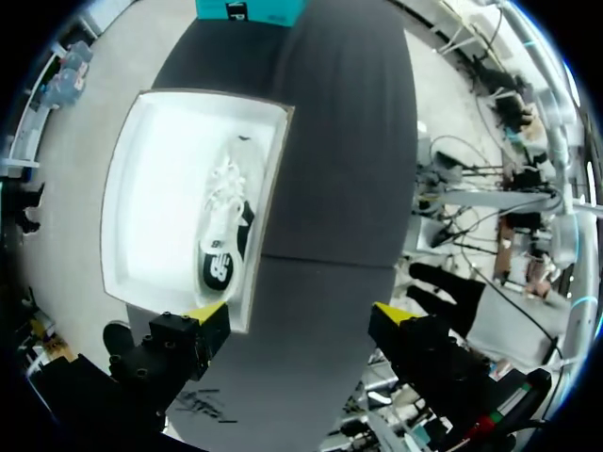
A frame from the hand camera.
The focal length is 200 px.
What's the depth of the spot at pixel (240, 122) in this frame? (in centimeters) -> 33.8 cm
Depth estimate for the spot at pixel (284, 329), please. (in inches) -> 16.5 in
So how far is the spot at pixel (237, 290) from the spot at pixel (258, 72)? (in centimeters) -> 44.9 cm
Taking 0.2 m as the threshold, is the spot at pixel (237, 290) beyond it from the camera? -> yes
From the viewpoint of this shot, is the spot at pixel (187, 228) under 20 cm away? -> no
